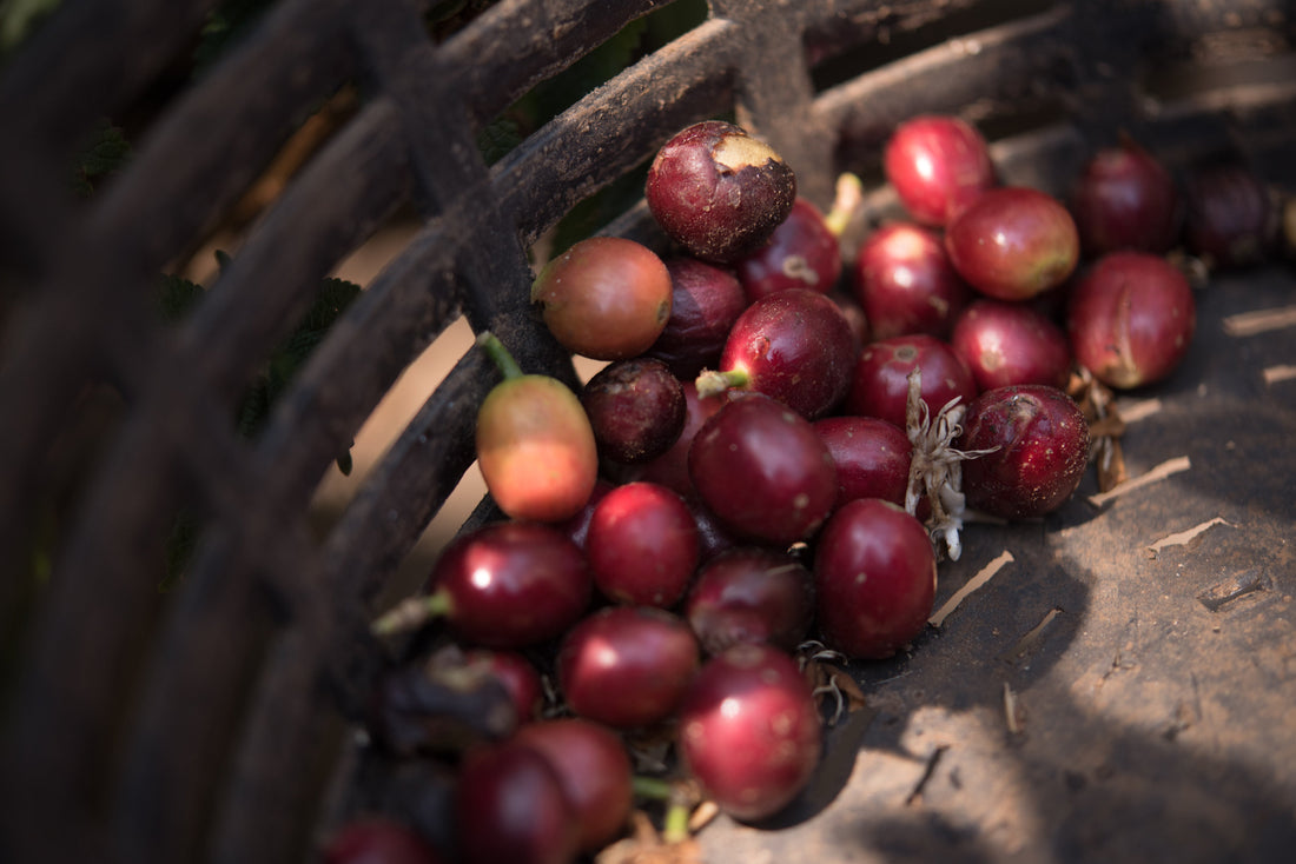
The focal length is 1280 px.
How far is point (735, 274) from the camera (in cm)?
14.6
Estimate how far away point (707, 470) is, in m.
0.12
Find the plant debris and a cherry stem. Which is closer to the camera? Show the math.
Plant debris: pixel (1143, 479), depth ≈ 14.2 cm
Cherry stem: pixel (412, 615), depth ≈ 11.3 cm
Comparison: 11.3 < 14.2
Answer: cherry stem
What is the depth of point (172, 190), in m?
0.10
